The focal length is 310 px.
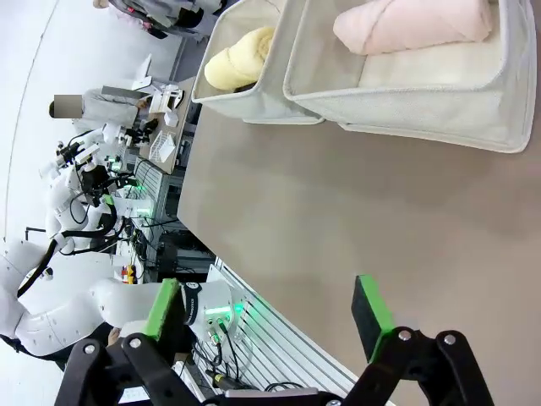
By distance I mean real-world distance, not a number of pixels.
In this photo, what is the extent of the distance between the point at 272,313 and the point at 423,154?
20.81 inches

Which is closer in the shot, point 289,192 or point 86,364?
point 86,364

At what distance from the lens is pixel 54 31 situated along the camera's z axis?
2.439 meters

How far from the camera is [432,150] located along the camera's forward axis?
0.346m

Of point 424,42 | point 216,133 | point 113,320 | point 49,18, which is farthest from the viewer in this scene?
point 49,18

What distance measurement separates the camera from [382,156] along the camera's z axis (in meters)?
0.403

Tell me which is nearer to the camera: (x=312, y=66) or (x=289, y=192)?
(x=312, y=66)

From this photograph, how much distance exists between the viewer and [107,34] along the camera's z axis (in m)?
2.776

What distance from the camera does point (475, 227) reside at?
0.961ft

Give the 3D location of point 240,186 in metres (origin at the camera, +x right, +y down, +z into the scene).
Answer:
(-0.066, -0.047, 0.652)

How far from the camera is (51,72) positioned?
2568 millimetres

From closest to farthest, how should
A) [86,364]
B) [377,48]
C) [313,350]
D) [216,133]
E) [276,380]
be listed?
[86,364] < [377,48] < [313,350] < [276,380] < [216,133]

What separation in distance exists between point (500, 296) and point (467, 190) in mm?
126

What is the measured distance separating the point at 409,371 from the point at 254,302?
2.378 feet

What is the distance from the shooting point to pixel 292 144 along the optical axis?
55.0 centimetres

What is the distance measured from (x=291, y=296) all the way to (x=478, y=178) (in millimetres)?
336

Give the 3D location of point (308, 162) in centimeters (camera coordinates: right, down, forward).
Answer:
(6.3, -7.7, 51.1)

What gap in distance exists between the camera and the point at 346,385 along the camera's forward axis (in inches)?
21.03

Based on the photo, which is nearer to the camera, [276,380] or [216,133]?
[276,380]

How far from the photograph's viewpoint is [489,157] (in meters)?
0.286

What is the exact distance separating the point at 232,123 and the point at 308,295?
1.491ft

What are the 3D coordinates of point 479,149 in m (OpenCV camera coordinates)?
(0.242, -0.069, 0.296)

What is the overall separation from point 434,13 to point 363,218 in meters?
0.310
